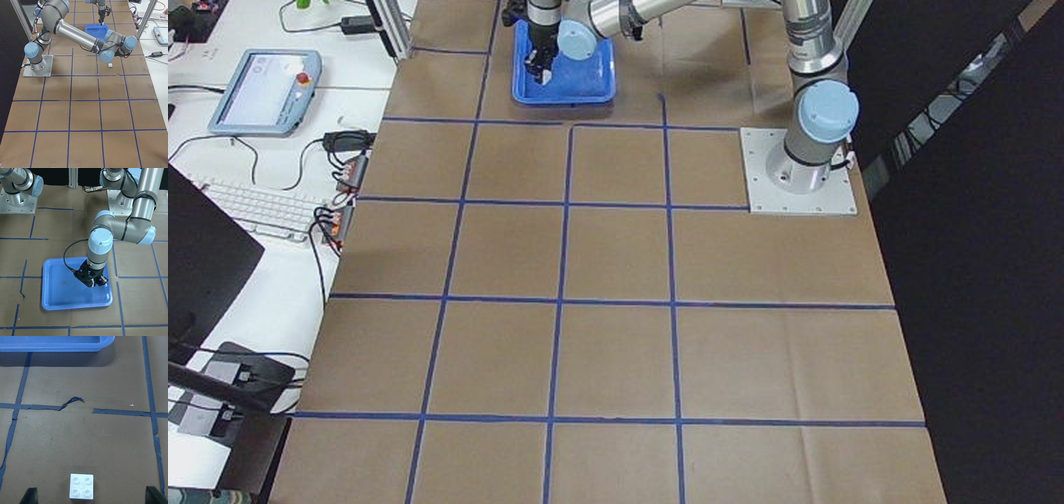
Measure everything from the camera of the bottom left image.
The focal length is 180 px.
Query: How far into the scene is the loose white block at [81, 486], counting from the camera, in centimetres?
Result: 23.8 centimetres
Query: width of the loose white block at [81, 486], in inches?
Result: 1.3 inches
